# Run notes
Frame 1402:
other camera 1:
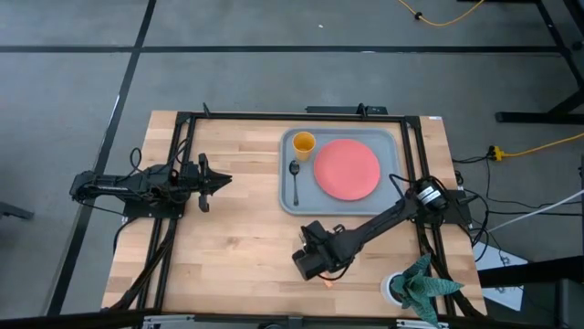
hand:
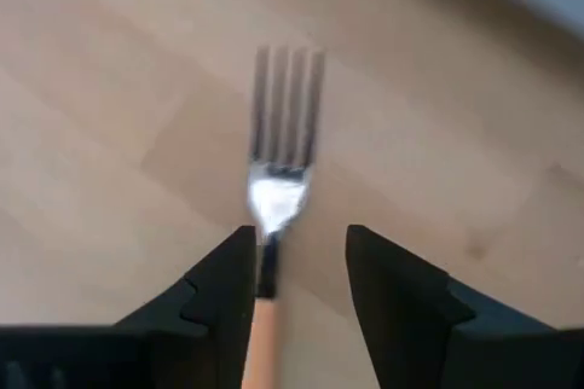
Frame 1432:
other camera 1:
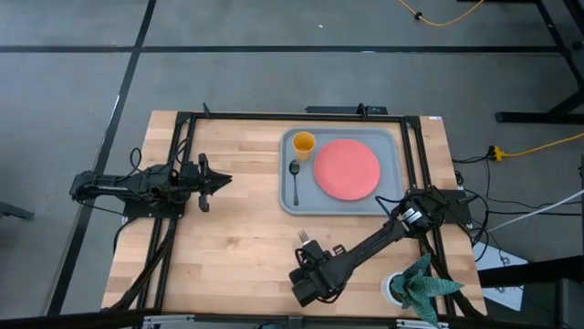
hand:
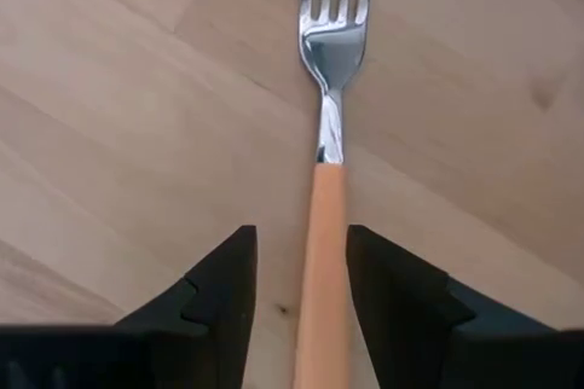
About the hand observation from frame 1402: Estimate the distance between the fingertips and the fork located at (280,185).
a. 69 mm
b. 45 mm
b
